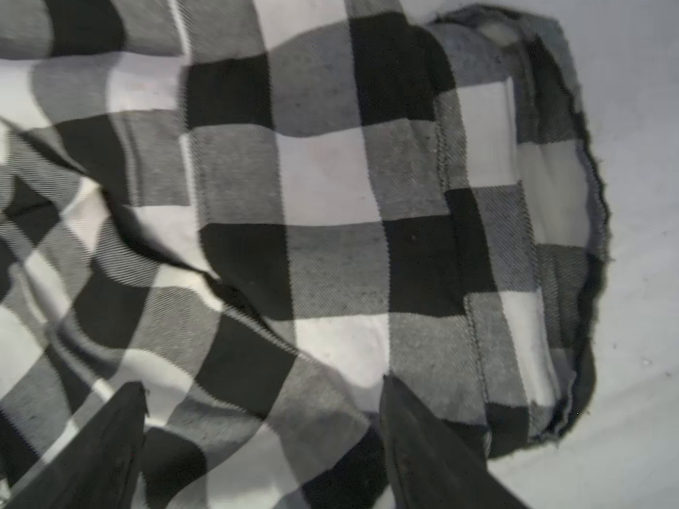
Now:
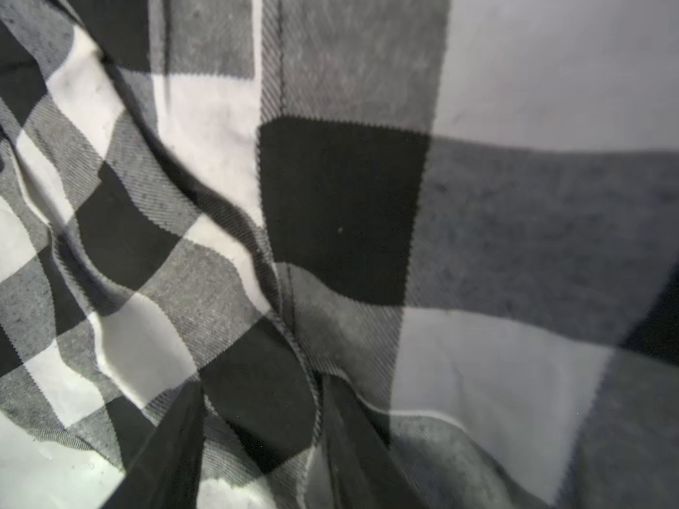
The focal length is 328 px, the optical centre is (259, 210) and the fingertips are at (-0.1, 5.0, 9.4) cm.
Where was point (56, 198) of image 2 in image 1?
[55, 297]
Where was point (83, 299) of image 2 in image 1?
[88, 373]
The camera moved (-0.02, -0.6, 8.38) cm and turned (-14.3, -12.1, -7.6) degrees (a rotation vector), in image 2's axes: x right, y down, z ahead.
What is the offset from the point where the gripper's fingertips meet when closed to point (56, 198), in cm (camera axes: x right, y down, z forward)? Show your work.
Match in image 1: (55, 297)
Lens distortion: small
With the camera's turn undone = (55, 297) rotated by (14.3, 12.1, 7.6) degrees = (141, 189)
Shift in x = 141 - 56 = 85 px
Pixels from centre = 141 - 259 = -118 px
Depth = (focal length * move right - pixels from centre * move ahead) / shift = (328 * (-0.02) - (-118) * 8.38) / 85 = (-6.56 - (-988.84)) / 85 = 982.28 / 85 = 11.6 cm
Right of the camera = (x - centre x) * depth / focal length = (56 - 259) * 11.6 / 328 = -7.2 cm
Down from the camera = (y - centre y) * depth / focal length = (198 - 210) * 11.6 / 328 = -0.4 cm
From the fingertips = (right, down, depth) - fingertips = (-7.2, -0.4, 11.6) - (-0.1, 5.0, 9.4) = (-7.1, -5.4, 2.2) cm
Between the fingers? no
